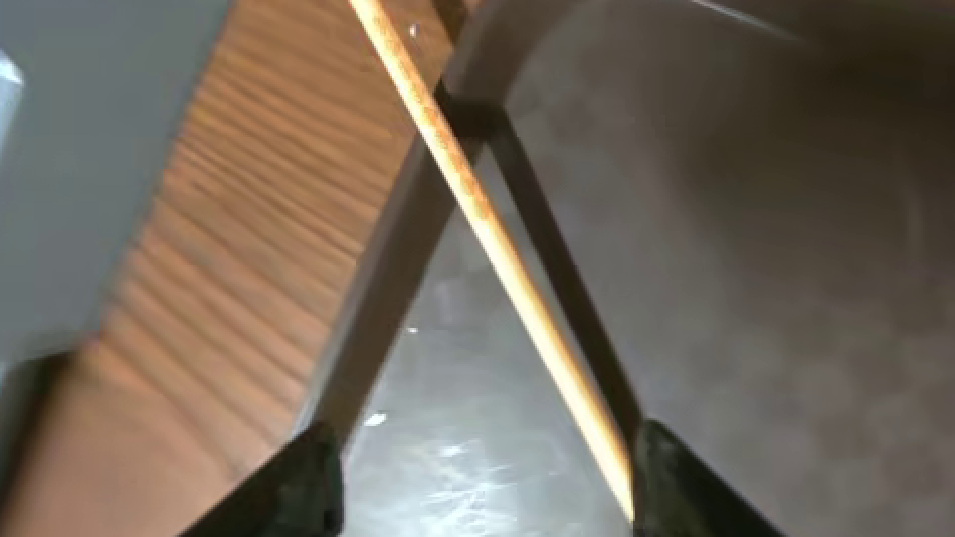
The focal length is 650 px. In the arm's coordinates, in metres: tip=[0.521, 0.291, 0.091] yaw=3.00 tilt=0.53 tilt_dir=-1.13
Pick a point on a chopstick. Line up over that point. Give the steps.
Chopstick: at (576, 385)
Where the gripper would land: (573, 372)
Gap right in the image ≈ 0.000 m
Gap up in the image ≈ -0.003 m
Image right, in the arm's axes = (cos(yaw), sin(yaw)) = (cos(3.00), sin(3.00)) = (-0.990, 0.141)
Image up, in the arm's axes = (-sin(yaw), cos(yaw)) = (-0.141, -0.990)
Move = gap right × image right + gap up × image up = 0.000 × (-0.990, 0.141) + (-0.003) × (-0.141, -0.990) = (0.000, 0.003) m
Goal = tip + move = (0.521, 0.291) + (0.000, 0.003) = (0.521, 0.294) m
Length of the move = √(0.000² + 0.003²) = 0.003 m
Already lined up (within 0.02 m)? 0.003 < 0.02, so yes
